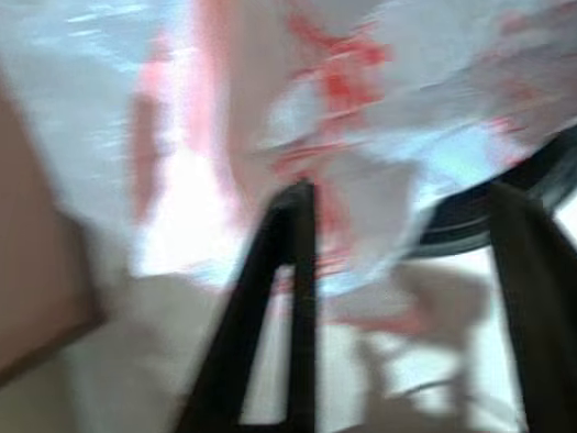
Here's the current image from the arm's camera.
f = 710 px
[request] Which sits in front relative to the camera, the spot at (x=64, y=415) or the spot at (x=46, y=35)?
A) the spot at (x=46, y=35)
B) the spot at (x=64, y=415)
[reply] A
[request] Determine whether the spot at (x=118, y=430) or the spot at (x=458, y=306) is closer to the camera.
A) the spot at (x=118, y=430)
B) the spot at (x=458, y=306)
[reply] B
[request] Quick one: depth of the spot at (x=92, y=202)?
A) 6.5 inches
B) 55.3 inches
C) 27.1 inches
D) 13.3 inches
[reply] C
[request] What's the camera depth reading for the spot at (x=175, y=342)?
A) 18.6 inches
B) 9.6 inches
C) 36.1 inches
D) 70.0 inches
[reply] C
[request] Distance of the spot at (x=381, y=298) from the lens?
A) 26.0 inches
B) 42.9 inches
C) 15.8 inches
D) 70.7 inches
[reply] A
